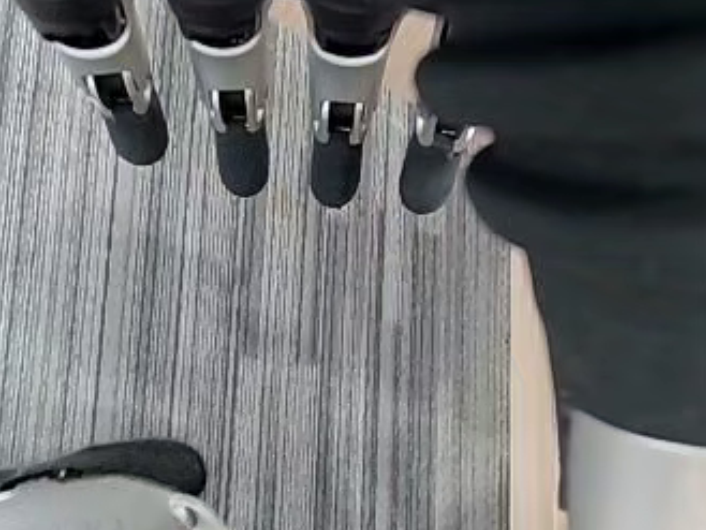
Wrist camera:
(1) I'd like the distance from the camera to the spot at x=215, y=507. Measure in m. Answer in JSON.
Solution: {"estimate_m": 0.521}
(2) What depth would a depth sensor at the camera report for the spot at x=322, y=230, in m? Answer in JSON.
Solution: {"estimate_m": 0.616}
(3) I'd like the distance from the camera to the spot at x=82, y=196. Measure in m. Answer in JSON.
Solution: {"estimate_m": 0.533}
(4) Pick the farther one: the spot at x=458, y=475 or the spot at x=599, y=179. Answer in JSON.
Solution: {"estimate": "spot at x=458, y=475"}
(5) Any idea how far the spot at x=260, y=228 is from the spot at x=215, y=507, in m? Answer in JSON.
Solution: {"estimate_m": 0.242}
